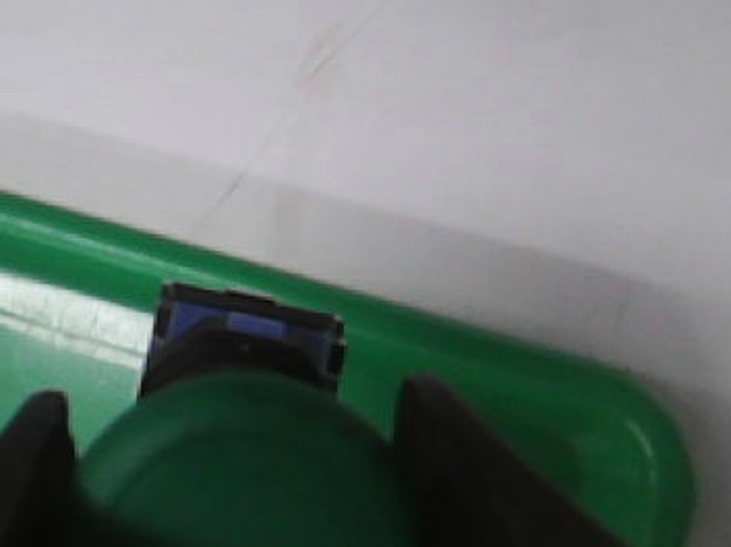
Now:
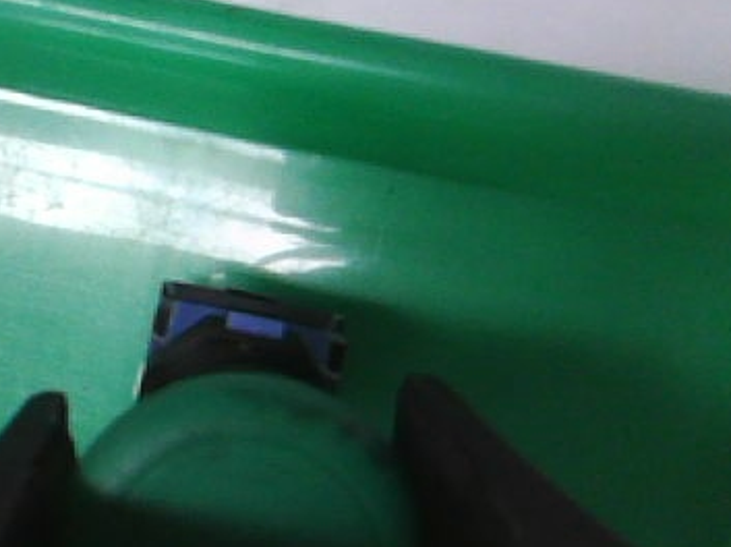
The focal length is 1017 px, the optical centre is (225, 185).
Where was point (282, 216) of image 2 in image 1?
hidden
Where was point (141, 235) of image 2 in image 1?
hidden
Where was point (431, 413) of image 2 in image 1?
on the gripper
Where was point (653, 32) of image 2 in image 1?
[506, 297]
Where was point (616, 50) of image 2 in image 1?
[482, 307]
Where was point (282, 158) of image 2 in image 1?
hidden
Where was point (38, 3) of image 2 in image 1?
[128, 255]
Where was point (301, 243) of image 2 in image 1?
hidden
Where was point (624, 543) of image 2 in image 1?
on the gripper
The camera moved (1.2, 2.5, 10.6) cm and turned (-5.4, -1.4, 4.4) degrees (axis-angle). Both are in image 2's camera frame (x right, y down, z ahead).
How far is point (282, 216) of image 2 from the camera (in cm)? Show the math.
In image 1: hidden, so can't triangulate
Depth by eye ≈ 18.9 cm
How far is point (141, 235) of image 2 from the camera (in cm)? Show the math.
In image 1: hidden, so can't triangulate
Depth by eye ≈ 19.4 cm
